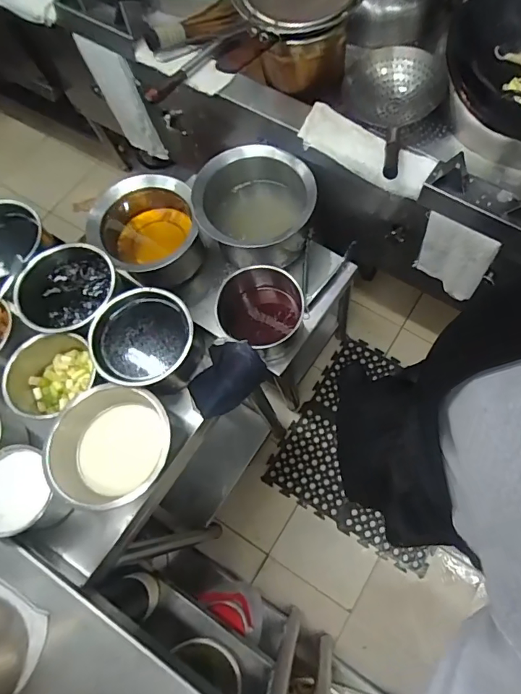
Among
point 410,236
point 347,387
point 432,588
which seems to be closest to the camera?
point 410,236

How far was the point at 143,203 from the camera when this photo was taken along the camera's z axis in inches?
43.52

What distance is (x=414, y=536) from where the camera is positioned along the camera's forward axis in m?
0.547

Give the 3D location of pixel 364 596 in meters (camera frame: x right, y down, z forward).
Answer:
(0.327, 0.757, 1.324)

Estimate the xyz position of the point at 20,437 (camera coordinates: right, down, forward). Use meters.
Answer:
(-0.368, 0.141, 0.766)

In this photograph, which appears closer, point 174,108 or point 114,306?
point 114,306

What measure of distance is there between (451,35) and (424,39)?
20.7 cm

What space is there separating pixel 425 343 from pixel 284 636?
1030 millimetres

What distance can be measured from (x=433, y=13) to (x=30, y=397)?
3.991ft

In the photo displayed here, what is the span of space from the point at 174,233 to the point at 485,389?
1.046 m

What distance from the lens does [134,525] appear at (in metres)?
0.702

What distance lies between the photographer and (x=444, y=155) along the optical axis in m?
0.966

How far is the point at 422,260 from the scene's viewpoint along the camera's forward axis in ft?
3.402

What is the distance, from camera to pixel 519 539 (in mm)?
169

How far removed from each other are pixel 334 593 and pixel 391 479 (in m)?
0.982

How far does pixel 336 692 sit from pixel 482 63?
1.564 meters

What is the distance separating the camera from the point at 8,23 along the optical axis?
120.6cm

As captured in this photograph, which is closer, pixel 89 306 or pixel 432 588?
pixel 89 306

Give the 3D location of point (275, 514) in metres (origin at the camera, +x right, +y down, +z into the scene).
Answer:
(0.062, 0.538, 1.440)

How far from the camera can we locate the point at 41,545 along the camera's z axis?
0.709 m

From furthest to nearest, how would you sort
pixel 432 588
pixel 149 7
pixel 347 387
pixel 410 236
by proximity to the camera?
pixel 347 387, pixel 432 588, pixel 149 7, pixel 410 236

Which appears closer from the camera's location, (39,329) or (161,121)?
(39,329)

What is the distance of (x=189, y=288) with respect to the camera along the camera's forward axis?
3.838ft
